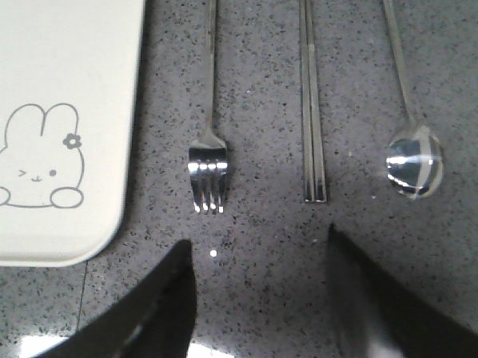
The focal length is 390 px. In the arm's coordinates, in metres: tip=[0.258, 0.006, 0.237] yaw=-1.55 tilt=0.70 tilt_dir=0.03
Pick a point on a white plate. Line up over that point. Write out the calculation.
White plate: pixel (72, 26)
Going straight down, the gripper lands at: (265, 282)
Gap right in the picture ≈ -0.134 m
Gap up in the picture ≈ 0.181 m
Picture right, in the arm's axes = (cos(yaw), sin(yaw)) = (cos(-1.55), sin(-1.55)) = (0.021, -1.000)
Picture up, in the arm's axes = (-sin(yaw), cos(yaw)) = (1.000, 0.021)
Move = gap right × picture right + gap up × picture up = -0.134 × (0.021, -1.000) + 0.181 × (1.000, 0.021) = (0.178, 0.138) m
Target = tip + move = (0.258, 0.006) + (0.178, 0.138) = (0.436, 0.144) m
Length of the move = √(0.178² + 0.138²) = 0.225 m
Lined up before moving (within 0.02 m)? 0.225 ≥ 0.02, so no
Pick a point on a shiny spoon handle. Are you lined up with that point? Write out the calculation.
Shiny spoon handle: pixel (392, 17)
Going straight down, the gripper lands at: (265, 282)
Gap right in the picture ≈ 0.099 m
Gap up in the picture ≈ 0.184 m
Picture right, in the arm's axes = (cos(yaw), sin(yaw)) = (cos(-1.55), sin(-1.55)) = (0.021, -1.000)
Picture up, in the arm's axes = (-sin(yaw), cos(yaw)) = (1.000, 0.021)
Move = gap right × picture right + gap up × picture up = 0.099 × (0.021, -1.000) + 0.184 × (1.000, 0.021) = (0.186, -0.095) m
Target = tip + move = (0.258, 0.006) + (0.186, -0.095) = (0.444, -0.089) m
Length of the move = √(0.186² + (-0.095)²) = 0.209 m
Lined up (within 0.02 m)? 0.209 ≥ 0.02, so no
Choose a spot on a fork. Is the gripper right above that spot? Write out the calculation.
Fork: pixel (209, 149)
Going straight down, the gripper lands at: (265, 282)
Gap right in the picture ≈ -0.033 m
Gap up in the picture ≈ 0.082 m
Picture right, in the arm's axes = (cos(yaw), sin(yaw)) = (cos(-1.55), sin(-1.55)) = (0.021, -1.000)
Picture up, in the arm's axes = (-sin(yaw), cos(yaw)) = (1.000, 0.021)
Move = gap right × picture right + gap up × picture up = -0.033 × (0.021, -1.000) + 0.082 × (1.000, 0.021) = (0.081, 0.035) m
Target = tip + move = (0.258, 0.006) + (0.081, 0.035) = (0.339, 0.041) m
Length of the move = √(0.081² + 0.035²) = 0.088 m
Lined up (within 0.02 m)? 0.088 ≥ 0.02, so no
